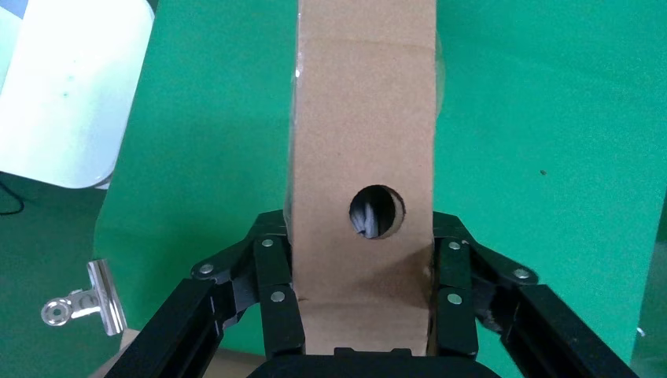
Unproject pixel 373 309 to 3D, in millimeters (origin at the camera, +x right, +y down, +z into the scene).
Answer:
(13, 41, 120)

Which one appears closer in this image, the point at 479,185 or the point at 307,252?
the point at 307,252

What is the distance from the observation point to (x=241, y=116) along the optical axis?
376 mm

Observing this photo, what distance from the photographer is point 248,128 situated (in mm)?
376

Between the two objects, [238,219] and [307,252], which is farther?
[238,219]

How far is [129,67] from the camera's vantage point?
1.399 ft

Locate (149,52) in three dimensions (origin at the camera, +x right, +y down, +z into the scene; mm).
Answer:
(-205, -154, 374)

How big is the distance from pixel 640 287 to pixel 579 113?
0.680 ft

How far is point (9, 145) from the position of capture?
1.376 feet

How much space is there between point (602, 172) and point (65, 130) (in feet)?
2.12

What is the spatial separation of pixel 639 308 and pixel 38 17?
0.80 metres

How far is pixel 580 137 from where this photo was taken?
393mm

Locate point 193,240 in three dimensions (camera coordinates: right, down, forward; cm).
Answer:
(-15.4, 5.2, 37.2)

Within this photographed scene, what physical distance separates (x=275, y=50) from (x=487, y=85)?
0.25 m

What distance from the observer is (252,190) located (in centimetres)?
37.5

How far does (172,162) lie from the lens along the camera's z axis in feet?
1.22

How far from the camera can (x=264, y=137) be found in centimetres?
37.6

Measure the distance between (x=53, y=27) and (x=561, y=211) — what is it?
25.83 inches

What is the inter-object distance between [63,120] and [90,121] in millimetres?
35

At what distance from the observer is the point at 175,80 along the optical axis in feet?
1.23
